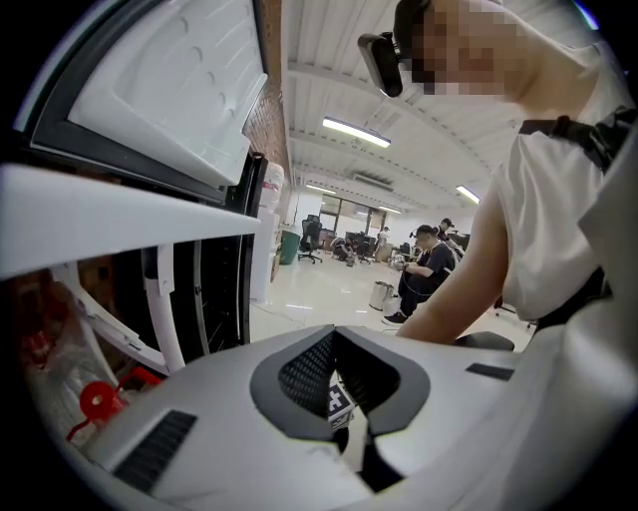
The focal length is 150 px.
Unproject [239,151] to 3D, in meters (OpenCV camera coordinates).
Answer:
(-0.221, -0.251, 0.301)

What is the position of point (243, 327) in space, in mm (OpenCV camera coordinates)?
(-462, 411, 705)

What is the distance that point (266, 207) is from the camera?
1.244 m

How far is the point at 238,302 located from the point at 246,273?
0.537 feet

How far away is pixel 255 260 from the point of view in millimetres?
1262

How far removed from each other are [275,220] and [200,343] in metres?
1.138

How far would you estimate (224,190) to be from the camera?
33.6 centimetres

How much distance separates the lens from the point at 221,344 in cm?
58.6

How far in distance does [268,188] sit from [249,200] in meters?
0.691

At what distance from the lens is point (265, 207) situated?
123.8 cm

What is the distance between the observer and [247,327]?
733 mm

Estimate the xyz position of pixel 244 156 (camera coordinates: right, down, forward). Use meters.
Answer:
(-0.215, -0.246, 0.318)

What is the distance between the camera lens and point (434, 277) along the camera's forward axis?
1391 millimetres

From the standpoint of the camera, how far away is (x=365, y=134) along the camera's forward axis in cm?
201.6

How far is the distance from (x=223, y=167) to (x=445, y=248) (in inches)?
73.61

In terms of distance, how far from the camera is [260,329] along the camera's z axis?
1001mm
